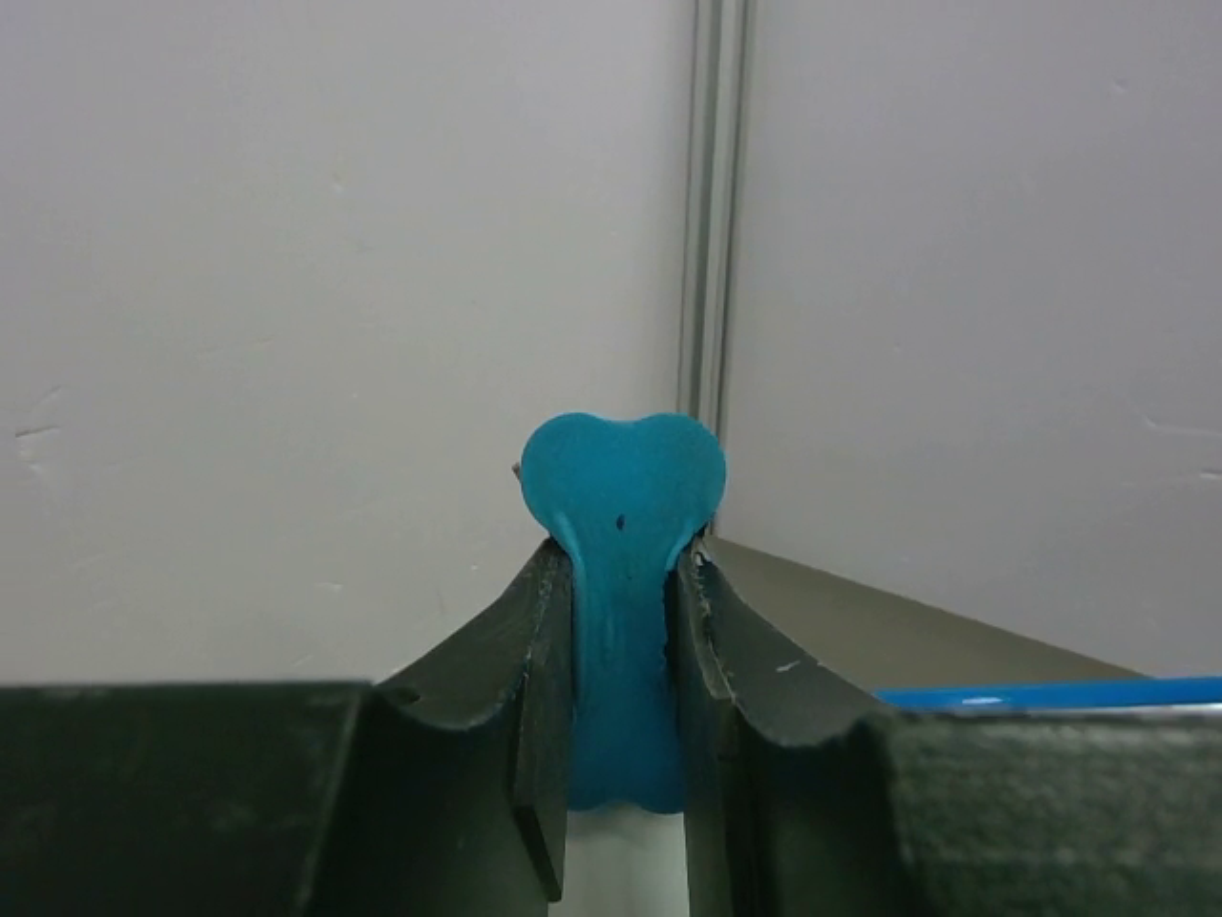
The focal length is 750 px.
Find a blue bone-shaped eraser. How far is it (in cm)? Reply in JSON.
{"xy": [621, 491], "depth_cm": 12.8}
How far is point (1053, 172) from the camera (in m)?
0.419
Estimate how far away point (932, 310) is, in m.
0.480
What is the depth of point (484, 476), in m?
0.439
